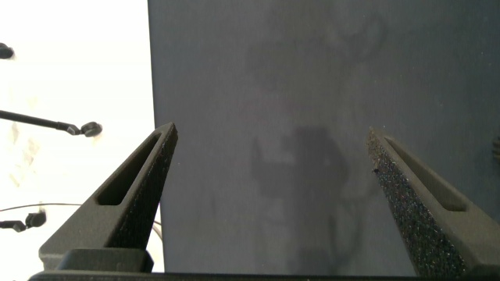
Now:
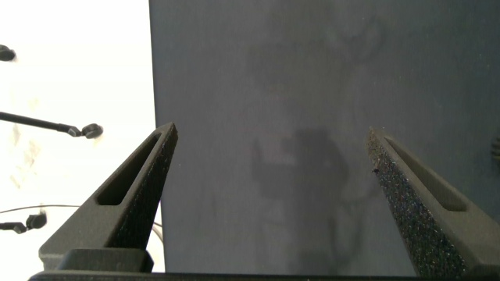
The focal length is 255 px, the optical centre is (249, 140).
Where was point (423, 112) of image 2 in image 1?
[423, 111]
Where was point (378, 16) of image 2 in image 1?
[379, 14]
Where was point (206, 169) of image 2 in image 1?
[205, 168]
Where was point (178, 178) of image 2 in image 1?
[177, 177]
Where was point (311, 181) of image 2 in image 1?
[311, 180]
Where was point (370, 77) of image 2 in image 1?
[371, 75]
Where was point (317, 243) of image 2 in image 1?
[317, 242]
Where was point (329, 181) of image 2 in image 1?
[329, 180]
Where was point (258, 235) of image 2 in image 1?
[257, 234]
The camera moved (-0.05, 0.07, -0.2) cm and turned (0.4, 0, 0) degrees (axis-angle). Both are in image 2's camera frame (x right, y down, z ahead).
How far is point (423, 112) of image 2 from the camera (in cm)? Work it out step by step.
Same point in image 1: (423, 111)
Lens distortion: small
With the camera's turn undone = (423, 111) rotated by (-0.4, 0, 0) degrees = (423, 113)
Disparity in y = 113 - 112 = 1 px, too small to triangulate
Depth by eye ≈ 31.2 cm
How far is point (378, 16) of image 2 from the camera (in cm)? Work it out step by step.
Same point in image 1: (379, 14)
Lens distortion: small
With the camera's turn undone = (379, 14) rotated by (-0.4, 0, 0) degrees = (379, 16)
Disparity in x = 379 - 378 = 1 px, too small to triangulate
Depth by eye ≈ 31.7 cm
